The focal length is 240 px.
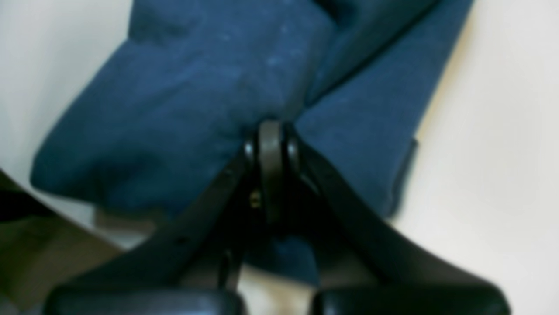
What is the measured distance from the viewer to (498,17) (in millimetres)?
124

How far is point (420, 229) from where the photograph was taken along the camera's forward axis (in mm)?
130

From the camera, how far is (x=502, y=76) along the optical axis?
0.12 m

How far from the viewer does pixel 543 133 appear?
0.12 metres

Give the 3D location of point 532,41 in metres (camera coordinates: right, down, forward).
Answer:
(0.132, -0.061, 0.122)

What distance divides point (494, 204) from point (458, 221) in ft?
0.07

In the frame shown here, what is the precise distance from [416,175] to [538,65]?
8.4 cm

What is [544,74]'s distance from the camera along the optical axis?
123 mm

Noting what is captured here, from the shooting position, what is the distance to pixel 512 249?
127 millimetres

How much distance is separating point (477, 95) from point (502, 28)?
0.04 metres

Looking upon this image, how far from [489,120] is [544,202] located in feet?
0.18

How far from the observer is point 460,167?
0.13m

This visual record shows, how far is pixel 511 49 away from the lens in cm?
12.4

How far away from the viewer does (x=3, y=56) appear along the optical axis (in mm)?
141

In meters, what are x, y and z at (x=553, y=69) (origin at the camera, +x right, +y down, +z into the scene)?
(0.143, -0.046, 0.122)

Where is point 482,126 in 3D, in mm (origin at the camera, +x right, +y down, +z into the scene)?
(108, -17, 127)
